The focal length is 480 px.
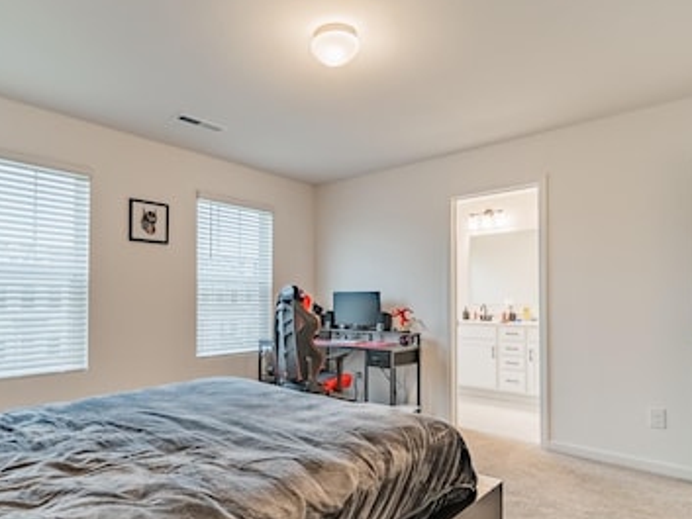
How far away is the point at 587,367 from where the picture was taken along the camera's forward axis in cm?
361

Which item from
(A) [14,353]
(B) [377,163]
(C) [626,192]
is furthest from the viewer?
(B) [377,163]

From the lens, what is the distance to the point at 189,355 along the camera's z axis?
4.00 meters

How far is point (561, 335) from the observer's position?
374 cm

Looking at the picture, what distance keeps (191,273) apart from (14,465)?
9.47ft

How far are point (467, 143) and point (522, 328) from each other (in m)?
2.53

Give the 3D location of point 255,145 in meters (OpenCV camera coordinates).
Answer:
(-0.79, -0.94, 4.08)

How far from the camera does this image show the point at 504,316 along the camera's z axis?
616 cm

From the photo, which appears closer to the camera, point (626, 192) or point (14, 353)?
point (14, 353)

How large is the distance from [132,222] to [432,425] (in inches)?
115

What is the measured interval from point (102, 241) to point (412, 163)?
2852mm

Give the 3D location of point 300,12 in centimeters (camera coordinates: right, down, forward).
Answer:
(-22, -111, 226)

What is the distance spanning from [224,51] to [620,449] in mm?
3629

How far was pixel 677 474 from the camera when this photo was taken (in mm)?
3164

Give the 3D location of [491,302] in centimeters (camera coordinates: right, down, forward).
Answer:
(186, 61, 643)

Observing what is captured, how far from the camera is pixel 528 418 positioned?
196 inches

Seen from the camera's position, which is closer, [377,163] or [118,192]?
[118,192]

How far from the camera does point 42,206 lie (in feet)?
10.4

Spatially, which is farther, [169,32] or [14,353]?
[14,353]

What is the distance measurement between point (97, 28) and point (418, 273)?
322 cm

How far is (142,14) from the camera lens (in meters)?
2.24

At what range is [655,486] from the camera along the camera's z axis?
301 cm

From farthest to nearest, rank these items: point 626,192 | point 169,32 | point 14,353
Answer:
point 626,192
point 14,353
point 169,32
